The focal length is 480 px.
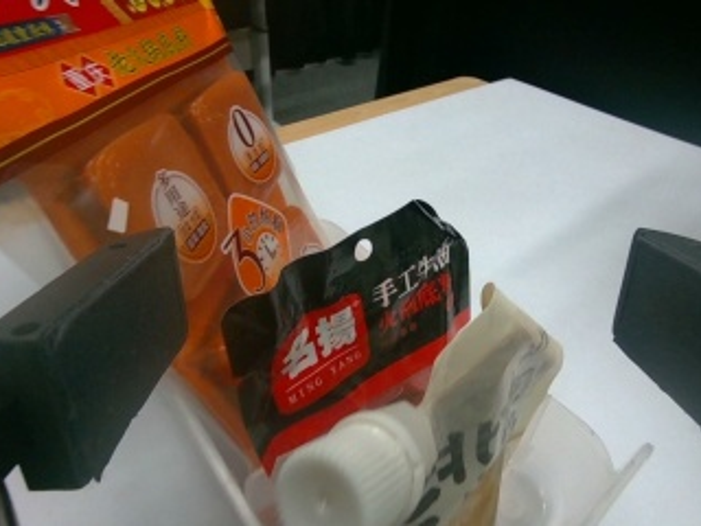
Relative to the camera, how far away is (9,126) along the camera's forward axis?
128 mm

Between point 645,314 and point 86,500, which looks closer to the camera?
point 645,314

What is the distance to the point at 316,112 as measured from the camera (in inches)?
84.17

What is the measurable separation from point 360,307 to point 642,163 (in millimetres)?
492

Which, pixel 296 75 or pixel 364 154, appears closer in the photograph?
pixel 364 154

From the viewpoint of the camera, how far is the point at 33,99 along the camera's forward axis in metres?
0.14

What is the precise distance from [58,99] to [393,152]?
0.40m

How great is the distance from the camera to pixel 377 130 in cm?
55.1

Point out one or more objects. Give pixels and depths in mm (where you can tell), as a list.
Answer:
- packet (345, 338): 173 mm
- white cap (353, 485)

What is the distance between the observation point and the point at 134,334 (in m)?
0.08

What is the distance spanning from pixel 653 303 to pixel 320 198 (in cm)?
36.5

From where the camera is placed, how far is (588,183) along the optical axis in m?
0.48

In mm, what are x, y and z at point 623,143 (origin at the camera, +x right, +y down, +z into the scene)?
(330, -144, 558)

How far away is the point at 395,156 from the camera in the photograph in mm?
502

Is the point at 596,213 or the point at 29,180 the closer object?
the point at 29,180

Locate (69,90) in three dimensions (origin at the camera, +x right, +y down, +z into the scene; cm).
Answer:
(-8.6, -5.3, 14.8)

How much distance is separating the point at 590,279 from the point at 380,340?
0.828ft

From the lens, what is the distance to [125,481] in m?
0.23
